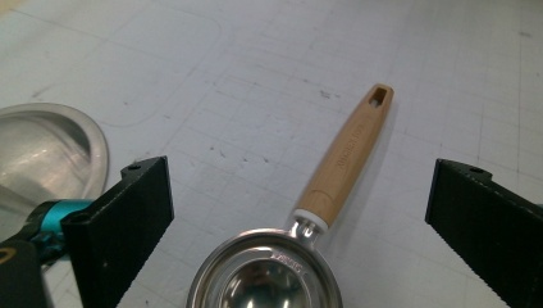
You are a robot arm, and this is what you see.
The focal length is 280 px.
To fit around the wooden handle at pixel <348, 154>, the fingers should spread 2.2 cm.
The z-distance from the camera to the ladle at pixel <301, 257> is 14.4 cm.
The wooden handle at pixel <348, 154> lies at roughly 16.8 cm from the camera.
